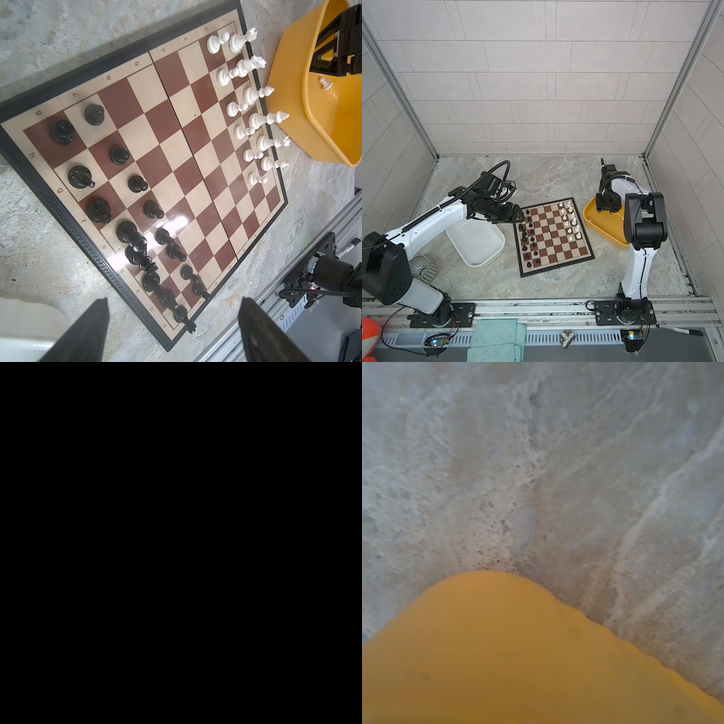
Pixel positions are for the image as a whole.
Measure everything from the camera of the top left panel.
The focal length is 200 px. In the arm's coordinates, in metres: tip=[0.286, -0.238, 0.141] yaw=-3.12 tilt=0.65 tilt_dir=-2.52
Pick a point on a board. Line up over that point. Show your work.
Board: at (177, 140)
Where the gripper would land: (106, 237)
Gap right in the picture ≈ 0.078 m
Gap up in the picture ≈ 0.088 m
Picture right, in the arm's axes = (cos(yaw), sin(yaw)) = (cos(-3.12), sin(-3.12)) = (-1.000, -0.022)
Picture up, in the arm's axes = (-sin(yaw), cos(yaw)) = (0.022, -1.000)
Move = gap right × picture right + gap up × picture up = 0.078 × (-1.000, -0.022) + 0.088 × (0.022, -1.000) = (-0.076, -0.090) m
New position = tip + move = (0.286, -0.238) + (-0.076, -0.090) = (0.210, -0.328) m
Length of the move = √((-0.076)² + (-0.090)²) = 0.118 m
Already lined up (within 0.02 m)? 0.118 ≥ 0.02, so no
